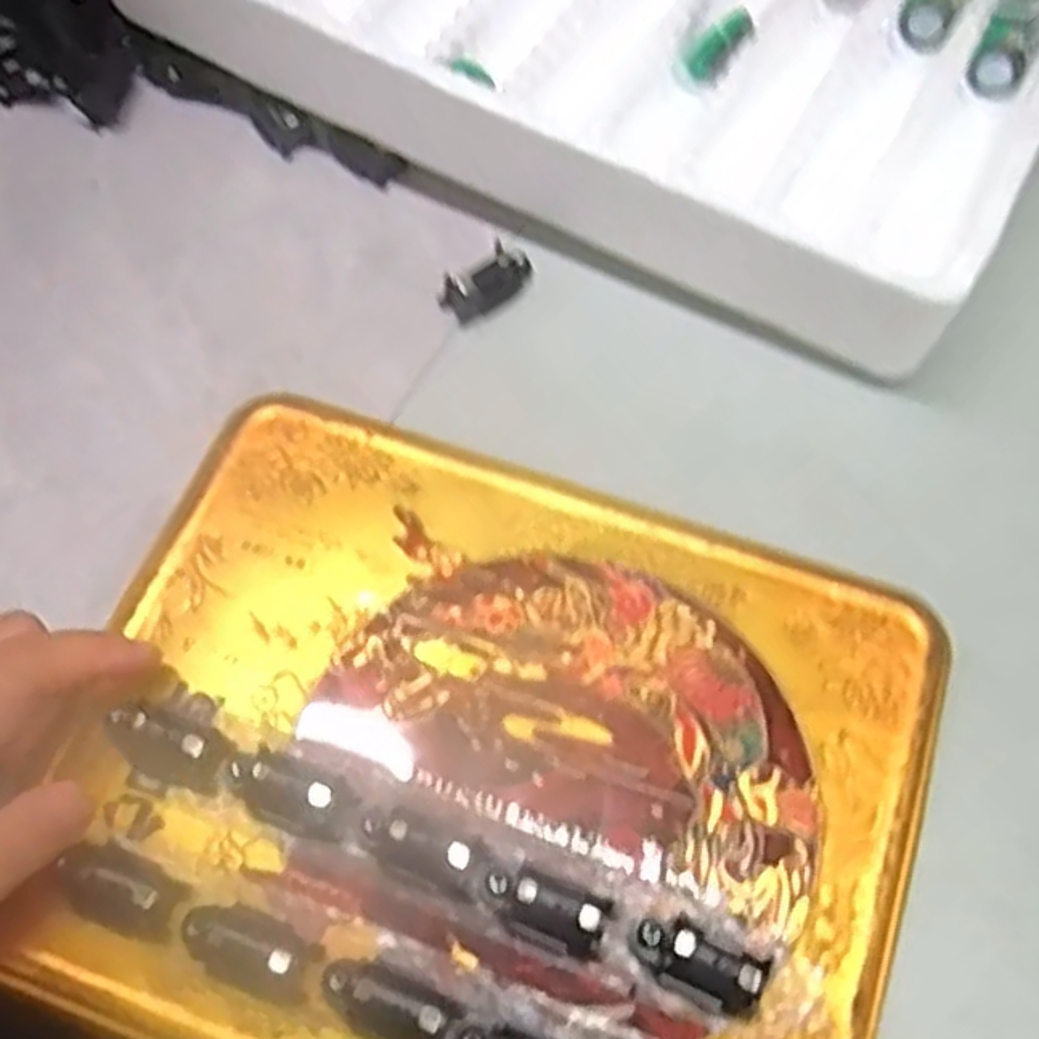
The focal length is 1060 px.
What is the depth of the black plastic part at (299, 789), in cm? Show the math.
Endpoints: (229, 770), (351, 818)
True span ≈ 3.6 cm
Span in pixels = √((351 − 229)² + (818 − 770)²) = 131 px
Distance from the camera = focal length × true span / span in pixels = 1060 × 3.6 / 131 = 29.1 cm
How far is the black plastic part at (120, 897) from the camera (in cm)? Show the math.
Endpoints: (59, 863), (173, 915)
True span ≈ 3.3 cm
Span in pixels = √((173 − 59)² + (915 − 863)²) = 125 px
Distance from the camera = focal length × true span / span in pixels = 1060 × 3.3 / 125 = 28.0 cm
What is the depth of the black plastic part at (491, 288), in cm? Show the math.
Endpoints: (442, 310), (526, 254)
True span ≈ 3.7 cm
Span in pixels = √((526 − 442)² + (310 − 254)²) = 101 px
Distance from the camera = focal length × true span / span in pixels = 1060 × 3.7 / 101 = 38.8 cm
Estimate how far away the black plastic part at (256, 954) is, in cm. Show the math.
Endpoints: (182, 923), (309, 974)
True span ≈ 3.5 cm
Span in pixels = √((309 − 182)² + (974 − 923)²) = 137 px
Distance from the camera = focal length × true span / span in pixels = 1060 × 3.5 / 137 = 27.1 cm
